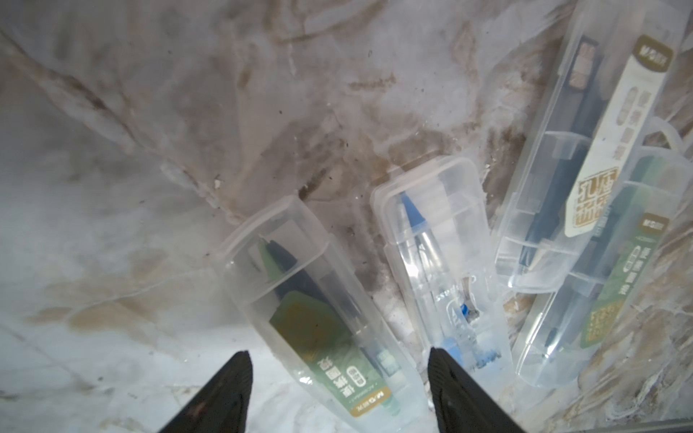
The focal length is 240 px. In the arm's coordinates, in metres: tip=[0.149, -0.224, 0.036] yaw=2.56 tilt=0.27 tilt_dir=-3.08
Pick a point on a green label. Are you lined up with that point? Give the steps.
Green label: pixel (624, 277)
Spot straight below the gripper: (341, 357)
Offset right in the picture ≈ 0.152 m
Offset up in the picture ≈ 0.013 m
Picture right, in the arm's axes = (cos(yaw), sin(yaw)) = (cos(2.56), sin(2.56)) = (-0.836, 0.549)
Picture up, in the arm's axes = (-sin(yaw), cos(yaw)) = (-0.549, -0.836)
Move = offset right * picture right + offset up * picture up = 0.152 * (-0.836, 0.549) + 0.013 * (-0.549, -0.836) = (-0.134, 0.073) m
Target = tip + move = (0.149, -0.224) + (-0.134, 0.073) = (0.015, -0.151) m
Length of the move = sqrt((-0.134)^2 + 0.073^2) = 0.153 m
Lined up (within 0.02 m)? 0.153 >= 0.02, so no
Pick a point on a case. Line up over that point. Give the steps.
Case: pixel (429, 209)
Spot straight below the gripper: (341, 357)
Offset right in the picture ≈ 0.047 m
Offset up in the picture ≈ 0.048 m
Picture right, in the arm's axes = (cos(yaw), sin(yaw)) = (cos(2.56), sin(2.56)) = (-0.836, 0.549)
Picture up, in the arm's axes = (-sin(yaw), cos(yaw)) = (-0.549, -0.836)
Move = offset right * picture right + offset up * picture up = 0.047 * (-0.836, 0.549) + 0.048 * (-0.549, -0.836) = (-0.066, -0.014) m
Target = tip + move = (0.149, -0.224) + (-0.066, -0.014) = (0.083, -0.238) m
Length of the move = sqrt((-0.066)^2 + (-0.014)^2) = 0.067 m
Already lined up (within 0.02 m)? 0.067 >= 0.02, so no
